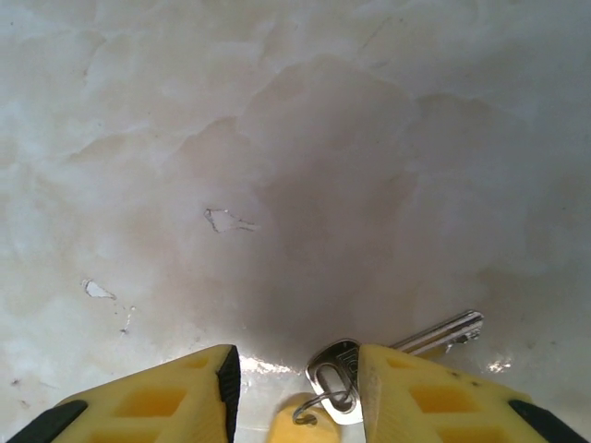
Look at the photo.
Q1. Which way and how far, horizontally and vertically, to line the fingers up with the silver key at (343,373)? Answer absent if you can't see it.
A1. Right by 1.4 cm, down by 1.5 cm

